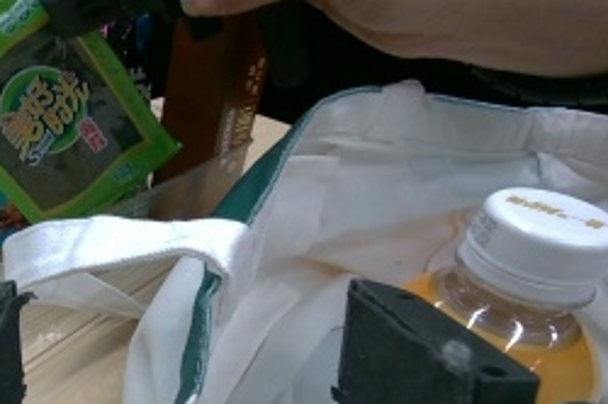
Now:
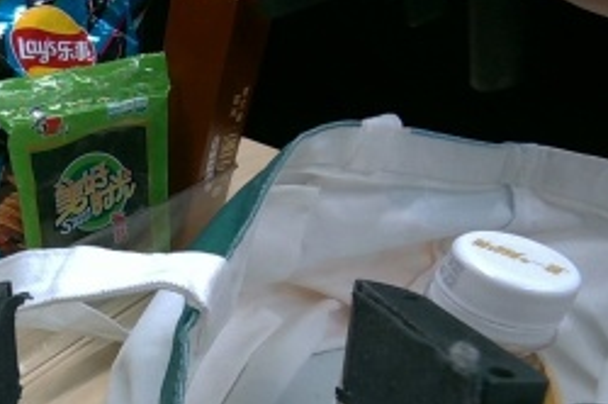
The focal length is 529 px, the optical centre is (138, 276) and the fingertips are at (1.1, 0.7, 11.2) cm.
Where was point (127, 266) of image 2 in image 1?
[147, 234]
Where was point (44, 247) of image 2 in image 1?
[61, 218]
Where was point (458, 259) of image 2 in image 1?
[491, 216]
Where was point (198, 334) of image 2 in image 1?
[219, 301]
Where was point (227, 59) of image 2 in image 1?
[241, 29]
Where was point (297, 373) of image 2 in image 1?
[317, 348]
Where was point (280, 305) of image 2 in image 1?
[299, 280]
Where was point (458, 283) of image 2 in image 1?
[491, 241]
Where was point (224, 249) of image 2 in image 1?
[245, 215]
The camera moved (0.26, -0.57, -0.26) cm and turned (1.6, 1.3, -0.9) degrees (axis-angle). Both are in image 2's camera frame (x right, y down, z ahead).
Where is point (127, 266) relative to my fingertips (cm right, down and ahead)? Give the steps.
Same point in image 1: (147, 234)
Lens distortion: small
Without the rotation = (147, 234) rotated by (-1.6, -1.3, 0.9) degrees = (136, 249)
Parallax in y = 249 - 266 = -17 px
Pixels from centre = 249 - 276 = -27 px
Depth = (focal length * move down - pixels from centre * move ahead) / parallax = (529 * (-0.57) - (-27) * (-0.26)) / (-17) = (-301.53 - 7.02) / (-17) = -308.55 / (-17) = 18.2 cm
Right of the camera = (x - centre x) * depth / focal length = (127 - 138) * 18.2 / 529 = -0.4 cm
Down from the camera = (y - centre y) * depth / focal length = (266 - 276) * 18.2 / 529 = -0.3 cm
From the fingertips = (right, down, depth) - fingertips = (-0.4, -0.3, 18.2) - (1.1, 0.7, 11.2) = (-1.5, -1.0, 7.0) cm
Between the fingers? no
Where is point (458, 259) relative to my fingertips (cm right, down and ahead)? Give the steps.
Same point in image 1: (491, 216)
Lens distortion: small
Without the rotation = (491, 216) rotated by (-1.6, -1.3, 0.9) degrees = (474, 237)
Parallax in y = 237 - 259 = -22 px
Pixels from centre = 237 - 276 = -39 px
Depth = (focal length * move down - pixels from centre * move ahead) / parallax = (529 * (-0.57) - (-39) * (-0.26)) / (-22) = (-301.53 - 10.14) / (-22) = -311.67 / (-22) = 14.2 cm
Right of the camera = (x - centre x) * depth / focal length = (458 - 138) * 14.2 / 529 = 8.6 cm
Down from the camera = (y - centre y) * depth / focal length = (259 - 276) * 14.2 / 529 = -0.5 cm
From the fingertips = (right, down, depth) - fingertips = (8.6, -0.5, 14.2) - (1.1, 0.7, 11.2) = (7.5, -1.2, 3.0) cm
Between the fingers? no
